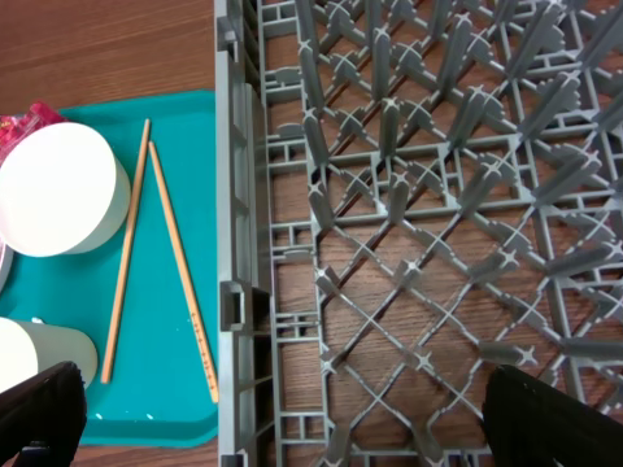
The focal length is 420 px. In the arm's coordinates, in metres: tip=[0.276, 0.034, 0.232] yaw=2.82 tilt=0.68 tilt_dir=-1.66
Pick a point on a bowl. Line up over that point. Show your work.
Bowl: at (62, 187)
Going straight down, the gripper lands at: (339, 347)
Error right in the image ≈ -0.246 m
Error up in the image ≈ 0.136 m
Image right, in the arm's axes = (cos(yaw), sin(yaw)) = (cos(2.82), sin(2.82)) = (-0.949, 0.316)
Image up, in the arm's axes = (-sin(yaw), cos(yaw)) = (-0.316, -0.949)
Move = error right × image right + error up × image up = -0.246 × (-0.949, 0.316) + 0.136 × (-0.316, -0.949) = (0.190, -0.207) m
Target = tip + move = (0.276, 0.034) + (0.190, -0.207) = (0.466, -0.173) m
Distance to move = √(0.190² + (-0.207)²) = 0.281 m
Lined up before the move (within 0.02 m)? 0.281 ≥ 0.02, so no
